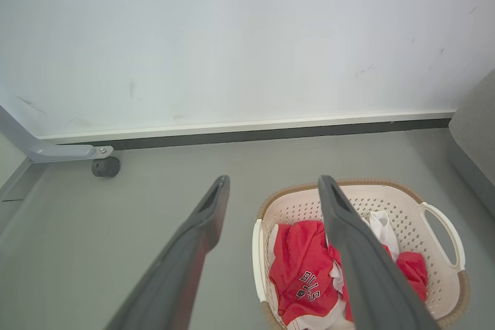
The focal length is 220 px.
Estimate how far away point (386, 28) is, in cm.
48.2
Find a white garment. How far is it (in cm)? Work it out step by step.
Pixel: (379, 221)
Edges: (371, 212), (399, 249)
Apparent span = √((399 - 371)² + (249 - 212)²) = 46 px
Real span ≈ 8.8 cm
Distance from the camera = focal length · real span / apparent span = 220 · 8.8 / 46 = 42.1 cm
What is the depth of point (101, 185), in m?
0.571
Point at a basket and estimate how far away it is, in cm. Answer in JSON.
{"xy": [291, 206], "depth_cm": 43.3}
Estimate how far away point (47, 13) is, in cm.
38.7
